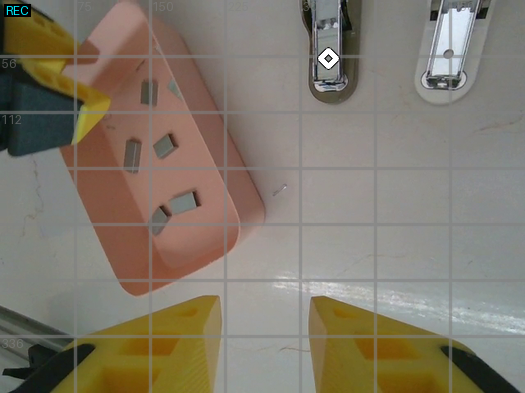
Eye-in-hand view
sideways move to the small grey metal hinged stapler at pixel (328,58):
Right 3 cm.
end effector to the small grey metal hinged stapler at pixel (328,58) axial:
12 cm.
